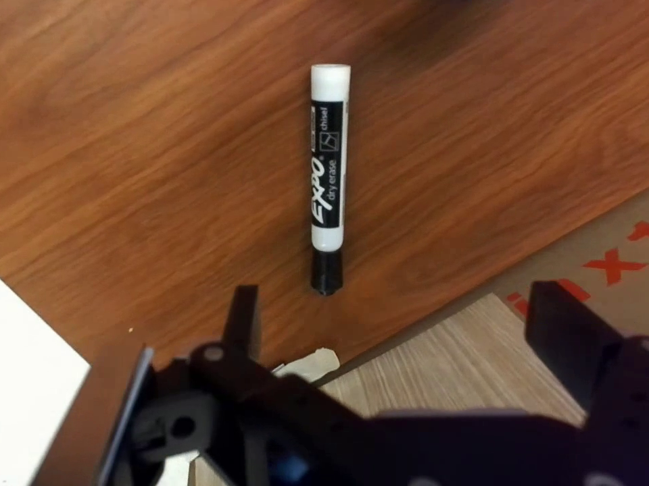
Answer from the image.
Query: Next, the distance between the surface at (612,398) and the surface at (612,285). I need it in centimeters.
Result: It comes to 19.5 cm.
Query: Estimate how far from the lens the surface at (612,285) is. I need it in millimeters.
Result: Roughly 263 mm from the viewpoint.
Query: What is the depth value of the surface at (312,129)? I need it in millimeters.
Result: It's about 227 mm away.
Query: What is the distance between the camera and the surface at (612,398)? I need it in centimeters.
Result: Somewhere near 9.4 cm.
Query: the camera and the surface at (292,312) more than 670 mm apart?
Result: No.
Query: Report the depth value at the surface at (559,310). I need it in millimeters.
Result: 146 mm, roughly.
